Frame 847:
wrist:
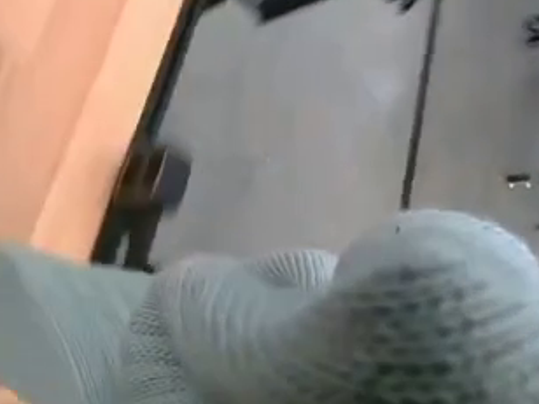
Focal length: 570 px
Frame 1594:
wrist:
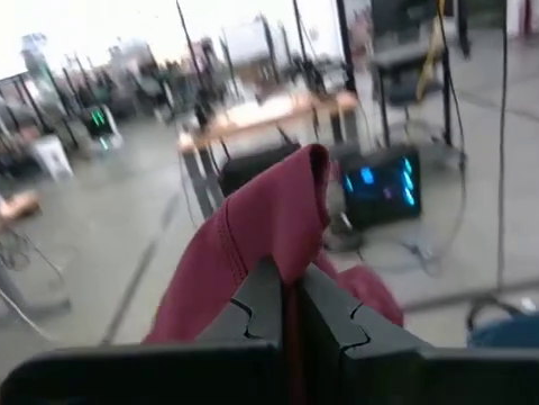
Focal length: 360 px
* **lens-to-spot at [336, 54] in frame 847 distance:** 238 cm
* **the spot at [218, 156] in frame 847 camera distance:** 182 cm
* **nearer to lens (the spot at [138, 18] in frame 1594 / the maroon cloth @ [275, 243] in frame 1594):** The maroon cloth @ [275, 243] in frame 1594
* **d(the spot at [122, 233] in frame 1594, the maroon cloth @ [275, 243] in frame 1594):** 332 cm
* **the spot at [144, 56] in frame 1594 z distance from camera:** 416 cm
